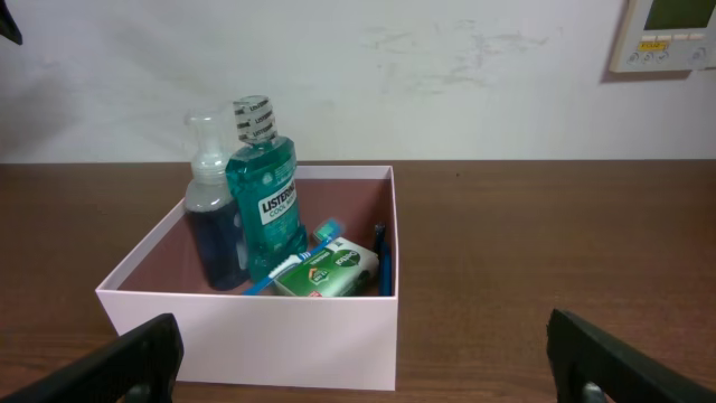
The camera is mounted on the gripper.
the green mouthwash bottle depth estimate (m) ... 0.30
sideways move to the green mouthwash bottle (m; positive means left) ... 0.08
